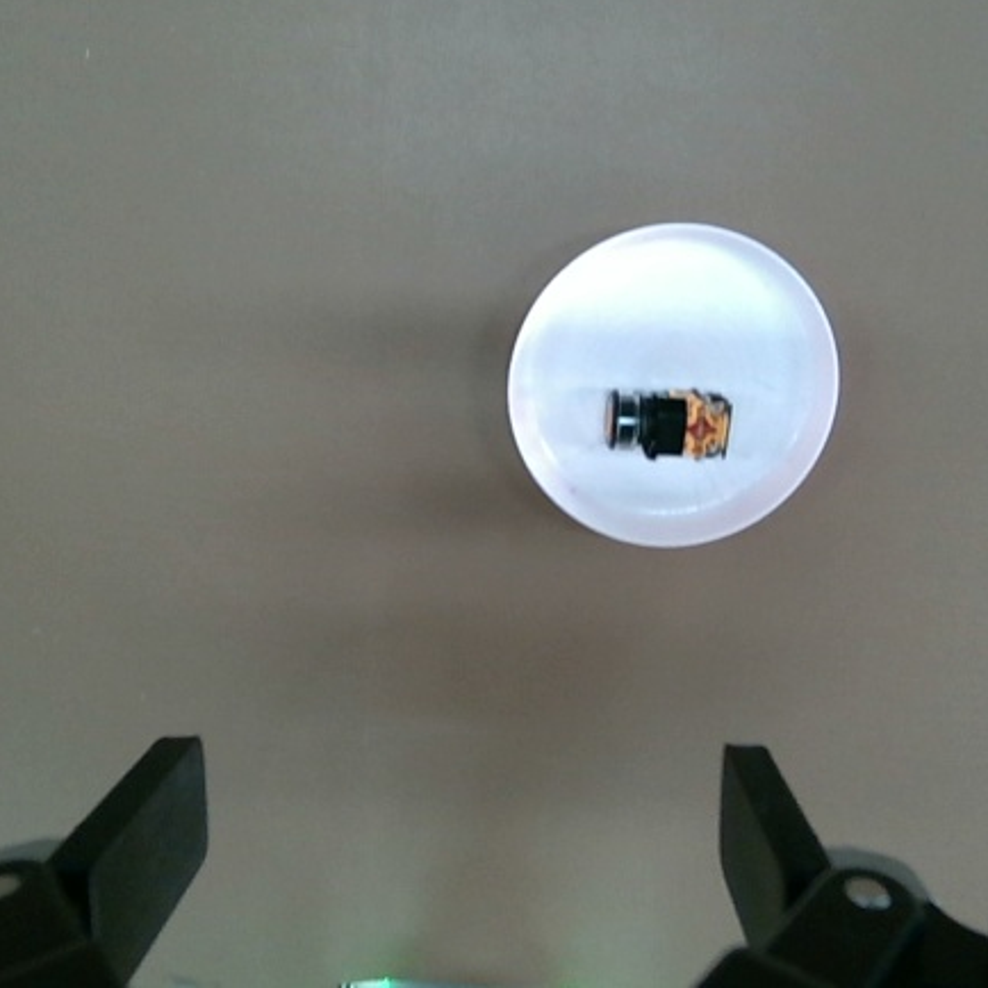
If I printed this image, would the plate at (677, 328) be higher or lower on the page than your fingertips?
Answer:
In the image, the plate at (677, 328) appears higher than the fingertips.
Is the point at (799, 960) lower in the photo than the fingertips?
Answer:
Yes.
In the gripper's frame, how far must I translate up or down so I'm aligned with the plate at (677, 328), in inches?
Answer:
Shift 3 inches up.
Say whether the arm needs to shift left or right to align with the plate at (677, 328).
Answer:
It's right for the plate at (677, 328).
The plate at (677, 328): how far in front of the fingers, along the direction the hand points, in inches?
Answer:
Something like 14 inches.
